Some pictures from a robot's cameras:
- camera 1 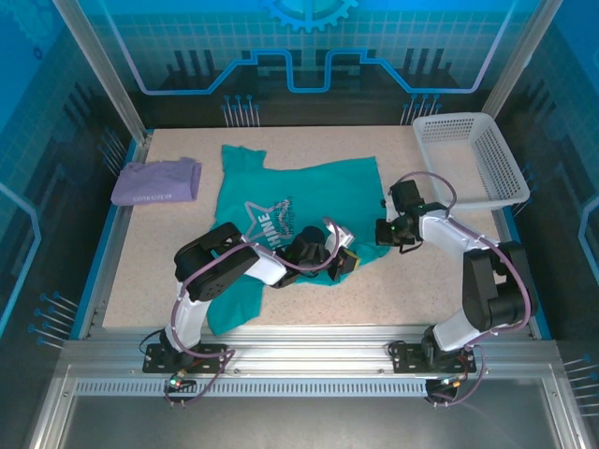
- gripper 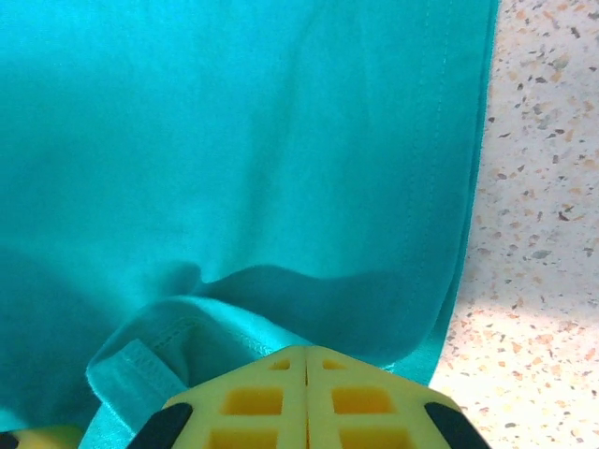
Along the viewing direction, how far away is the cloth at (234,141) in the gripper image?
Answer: 0.125 m.
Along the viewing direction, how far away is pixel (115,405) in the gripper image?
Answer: 0.103 m.
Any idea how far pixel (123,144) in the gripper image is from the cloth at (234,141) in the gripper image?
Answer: 0.046 m.
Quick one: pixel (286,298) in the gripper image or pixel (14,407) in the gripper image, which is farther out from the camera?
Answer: Pixel (14,407) in the gripper image.
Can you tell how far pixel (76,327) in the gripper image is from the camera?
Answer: 0.154 m.
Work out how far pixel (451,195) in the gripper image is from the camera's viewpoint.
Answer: 0.112 m.
